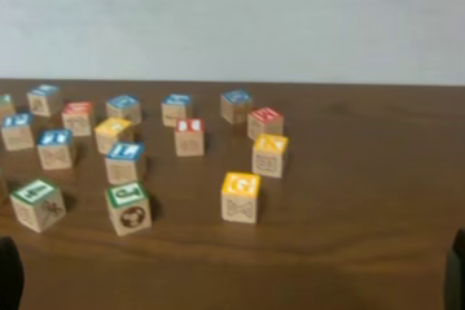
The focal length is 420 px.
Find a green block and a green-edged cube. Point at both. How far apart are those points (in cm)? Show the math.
Green block: at (130, 193), depth ≈ 35.2 cm
Green-edged cube: at (38, 200), depth ≈ 34.8 cm
Difference across the image ≈ 7.6 cm
Depth difference = 35.2 - 34.8 = 0.4 cm
Distance = sqrt(difference across the image^2 + depth difference^2) = sqrt(7.6^2 + 0.4^2) = 7.6 cm
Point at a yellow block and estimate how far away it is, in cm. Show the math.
Position in the image: (241, 184)
Edges: (224, 182), (258, 186)
Size in pixels = sqrt((258 - 224)^2 + (186 - 182)^2) = 34 px
Actual size ≈ 3.0 cm
Depth = focal length * actual size / size in pixels = 420 * 3.0 / 34 = 37.1 cm
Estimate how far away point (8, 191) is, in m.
0.408
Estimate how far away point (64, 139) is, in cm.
43.2
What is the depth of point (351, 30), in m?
0.587
